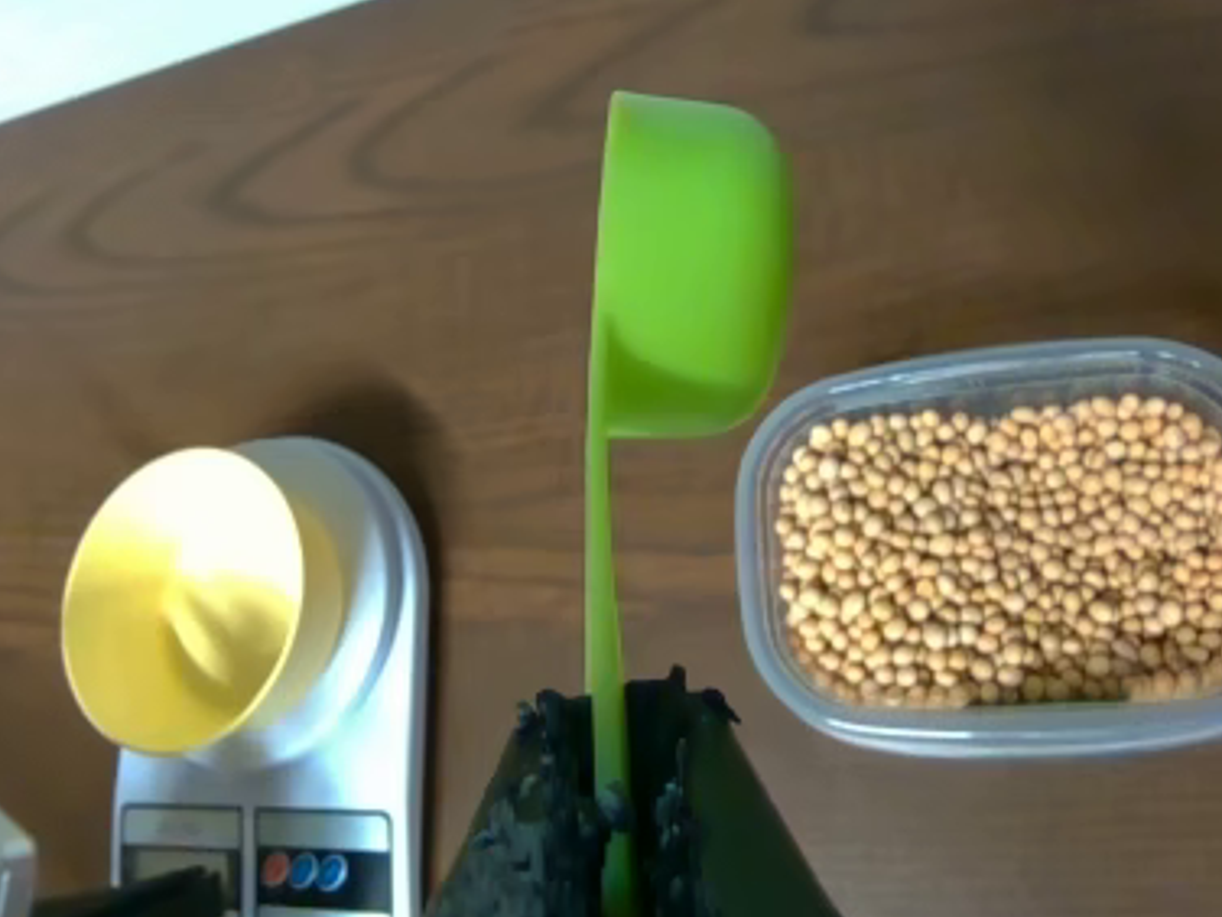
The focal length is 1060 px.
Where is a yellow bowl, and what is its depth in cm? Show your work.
Position in the image: (183, 590)
Edges: (183, 453), (183, 752)
Apparent span = 752 - 453 = 299 px
Physical span ≈ 11.8 cm
Distance = focal length * physical span / apparent span = 1060 * 11.8 / 299 = 41.8 cm
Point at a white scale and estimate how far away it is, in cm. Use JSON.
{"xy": [290, 804], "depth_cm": 43.6}
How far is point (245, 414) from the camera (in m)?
0.536
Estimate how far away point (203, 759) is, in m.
0.443
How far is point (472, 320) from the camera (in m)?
0.499
